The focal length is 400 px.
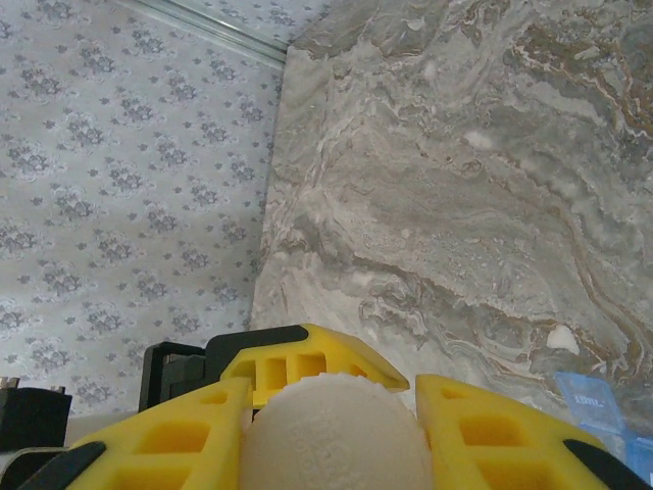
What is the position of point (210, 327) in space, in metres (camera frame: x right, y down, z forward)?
(-0.216, 0.150, 0.732)

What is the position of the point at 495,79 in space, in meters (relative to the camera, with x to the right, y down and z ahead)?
(0.146, -0.145, 0.346)

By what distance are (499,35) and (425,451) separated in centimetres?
38.5

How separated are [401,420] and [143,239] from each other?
677mm

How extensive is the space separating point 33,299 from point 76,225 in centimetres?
12.4

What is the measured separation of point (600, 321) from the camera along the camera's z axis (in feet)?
0.84

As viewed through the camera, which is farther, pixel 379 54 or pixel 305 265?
pixel 305 265

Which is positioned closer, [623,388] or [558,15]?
[623,388]

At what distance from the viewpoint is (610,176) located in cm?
26.1

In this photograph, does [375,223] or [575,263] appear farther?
[375,223]

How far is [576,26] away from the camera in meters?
0.29

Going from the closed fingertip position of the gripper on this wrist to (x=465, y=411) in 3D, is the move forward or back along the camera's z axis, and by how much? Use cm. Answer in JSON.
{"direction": "back", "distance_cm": 2.2}

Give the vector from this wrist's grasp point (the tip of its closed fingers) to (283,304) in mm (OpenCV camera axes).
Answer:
(-70, 55, 520)

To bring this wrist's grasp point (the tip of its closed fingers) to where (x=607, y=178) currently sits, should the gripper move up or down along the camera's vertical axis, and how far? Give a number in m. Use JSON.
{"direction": "up", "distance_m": 0.080}

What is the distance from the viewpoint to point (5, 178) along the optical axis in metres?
0.56

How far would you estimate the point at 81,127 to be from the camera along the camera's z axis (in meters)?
0.61

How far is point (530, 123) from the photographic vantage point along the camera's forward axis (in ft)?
1.03

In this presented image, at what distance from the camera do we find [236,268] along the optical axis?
755mm

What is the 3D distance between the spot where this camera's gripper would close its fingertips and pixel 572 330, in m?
0.24

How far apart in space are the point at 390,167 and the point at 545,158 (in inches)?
6.97

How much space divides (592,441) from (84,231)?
2.297ft

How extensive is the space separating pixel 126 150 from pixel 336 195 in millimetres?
369

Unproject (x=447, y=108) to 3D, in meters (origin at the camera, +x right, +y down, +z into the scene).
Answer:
(0.117, -0.133, 0.387)

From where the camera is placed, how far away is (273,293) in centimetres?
64.5

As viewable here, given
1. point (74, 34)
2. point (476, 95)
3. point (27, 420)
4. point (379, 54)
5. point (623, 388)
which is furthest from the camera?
point (74, 34)

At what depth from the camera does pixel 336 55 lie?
1.892 ft

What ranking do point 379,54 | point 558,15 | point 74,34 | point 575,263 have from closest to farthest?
point 575,263 → point 558,15 → point 379,54 → point 74,34
